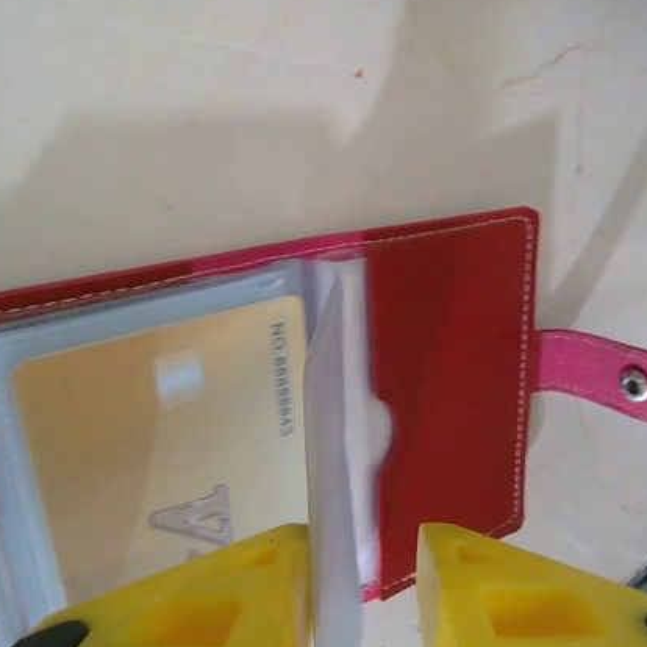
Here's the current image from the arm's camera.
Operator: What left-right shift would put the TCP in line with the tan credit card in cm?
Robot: left 3.6 centimeters
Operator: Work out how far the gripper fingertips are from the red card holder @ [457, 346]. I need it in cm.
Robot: 8.1 centimeters
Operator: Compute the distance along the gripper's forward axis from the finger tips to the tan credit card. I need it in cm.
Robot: 2.2 centimeters
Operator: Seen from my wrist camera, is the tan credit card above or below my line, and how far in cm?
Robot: up 0.7 centimeters
